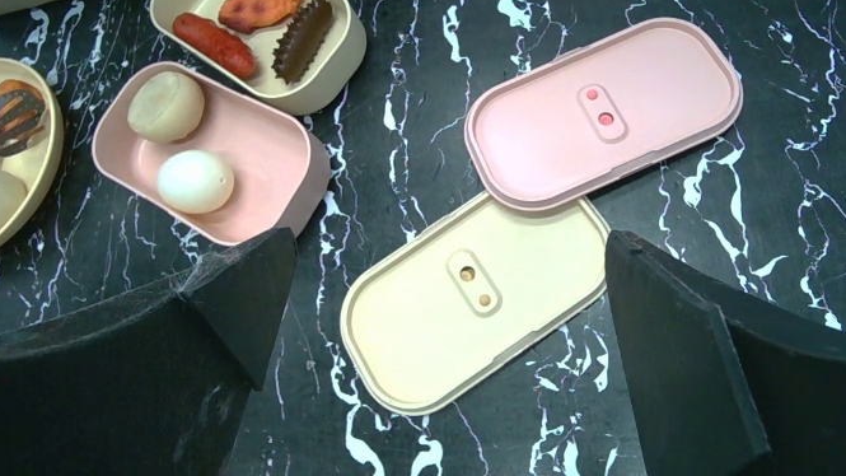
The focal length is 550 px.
- To tow the white egg at (x=194, y=173) closer to the centre of the photo, which side of it should the rope be tied to, right or left?
- Right
- If arms enter from the left and right edges of the photo and the nearer arm always does the grasp, should the left arm take the pink tray at (x=272, y=152)?
- Yes
